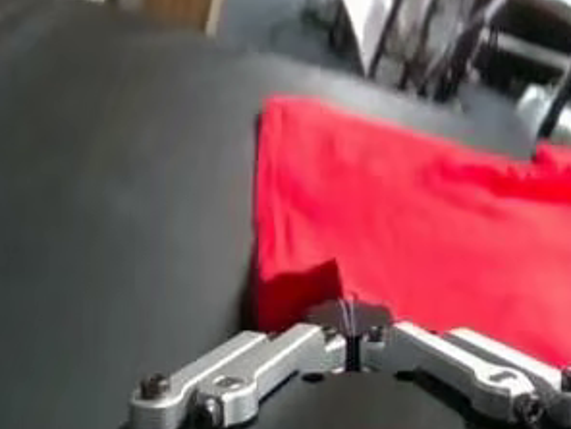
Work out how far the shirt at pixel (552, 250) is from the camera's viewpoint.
The shirt at pixel (552, 250) sits about 0.488 m away.
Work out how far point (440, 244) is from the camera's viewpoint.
Point (440, 244) sits about 0.448 m away.
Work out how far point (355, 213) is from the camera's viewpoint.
Point (355, 213) sits about 0.455 m away.
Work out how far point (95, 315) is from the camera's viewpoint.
Point (95, 315) sits about 0.314 m away.
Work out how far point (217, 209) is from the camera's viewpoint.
Point (217, 209) sits about 0.422 m away.
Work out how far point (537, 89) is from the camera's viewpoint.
Point (537, 89) sits about 3.184 m away.
